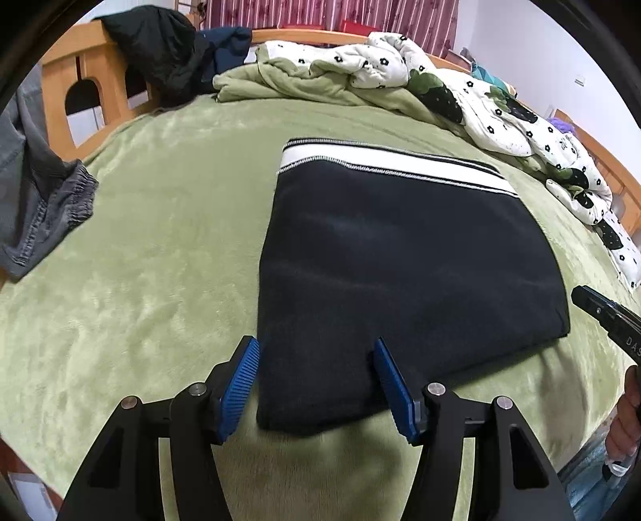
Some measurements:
Tell me the distance between the camera and the green blanket seen at x=140, y=261. I need it in mm.

approx. 195 millimeters

Tell me the distance between the camera and the black pants seen at x=405, y=273. I need it in mm.

approx. 165 millimeters

Tell me the distance between the camera and the spot at x=165, y=299. I need it in mm.

approx. 173 millimeters

